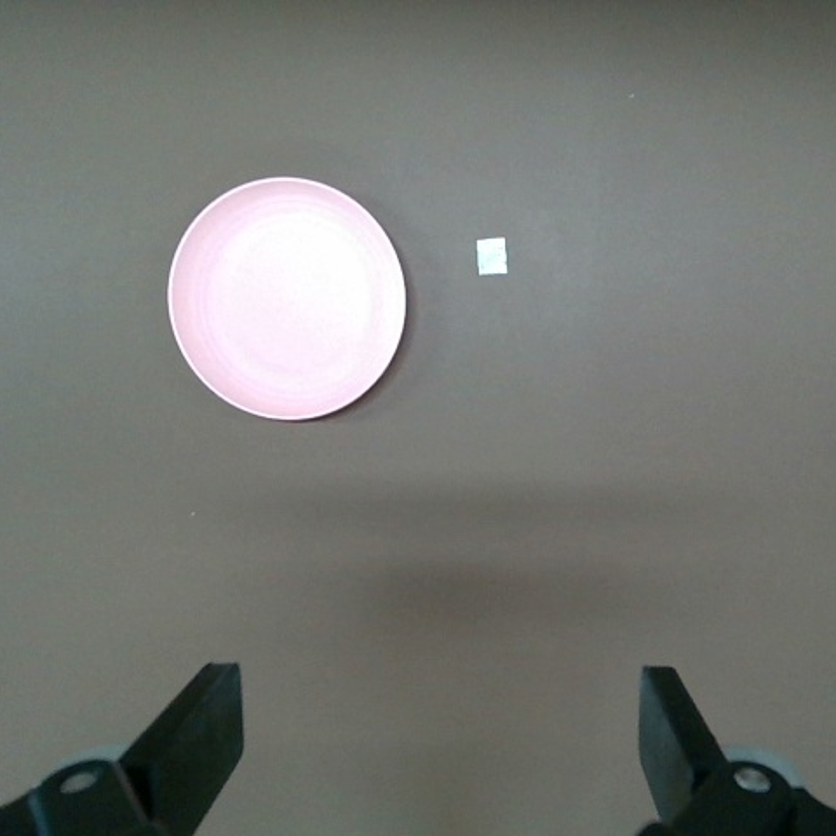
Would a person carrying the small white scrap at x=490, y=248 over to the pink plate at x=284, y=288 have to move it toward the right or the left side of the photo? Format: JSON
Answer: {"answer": "left"}
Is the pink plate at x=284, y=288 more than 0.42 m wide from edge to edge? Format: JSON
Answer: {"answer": false}
